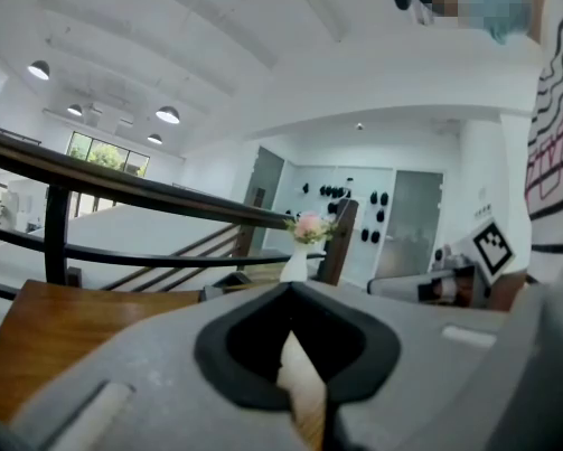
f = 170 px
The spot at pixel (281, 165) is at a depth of 425 cm.
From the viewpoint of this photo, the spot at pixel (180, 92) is 328 cm away.
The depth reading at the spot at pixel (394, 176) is 298 cm.
